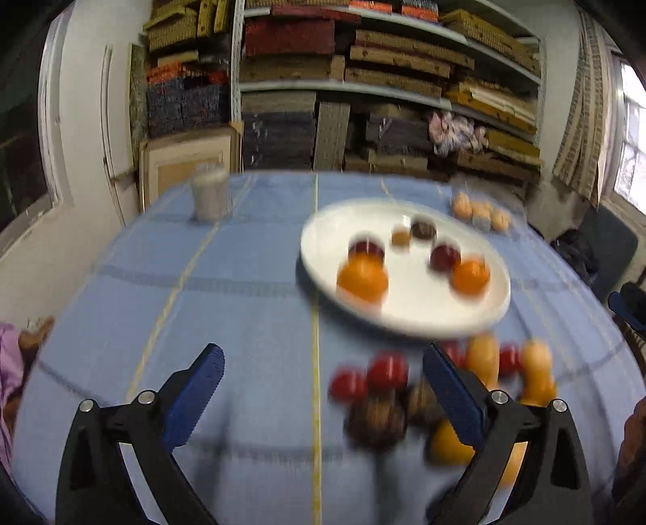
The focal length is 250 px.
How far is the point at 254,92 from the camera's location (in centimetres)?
100.0

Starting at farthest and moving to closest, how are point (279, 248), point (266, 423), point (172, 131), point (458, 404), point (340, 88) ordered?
point (172, 131) > point (340, 88) > point (279, 248) > point (266, 423) > point (458, 404)

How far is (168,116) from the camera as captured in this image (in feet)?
3.366

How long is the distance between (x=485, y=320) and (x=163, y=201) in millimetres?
588

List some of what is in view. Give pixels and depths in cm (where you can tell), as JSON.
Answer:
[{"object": "blue cloth", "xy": [242, 283], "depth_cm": 26.6}, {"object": "white plate", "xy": [408, 319]}]

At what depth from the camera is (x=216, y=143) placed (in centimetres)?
105.4

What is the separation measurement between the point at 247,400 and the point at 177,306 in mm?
133

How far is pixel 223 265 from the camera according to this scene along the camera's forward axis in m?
0.288

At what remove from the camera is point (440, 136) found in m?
1.068

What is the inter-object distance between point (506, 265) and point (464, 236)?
3.93 inches

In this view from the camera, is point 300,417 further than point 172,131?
No

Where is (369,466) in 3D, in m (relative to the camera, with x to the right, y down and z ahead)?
(0.030, 0.129, 0.129)

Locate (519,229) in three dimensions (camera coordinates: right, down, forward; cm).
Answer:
(45.8, -10.7, 44.5)

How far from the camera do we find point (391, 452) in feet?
0.448

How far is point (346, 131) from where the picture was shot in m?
1.168

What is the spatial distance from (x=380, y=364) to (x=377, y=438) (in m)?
0.056

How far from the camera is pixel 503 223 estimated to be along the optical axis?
40.6 cm

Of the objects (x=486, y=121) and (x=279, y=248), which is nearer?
(x=279, y=248)
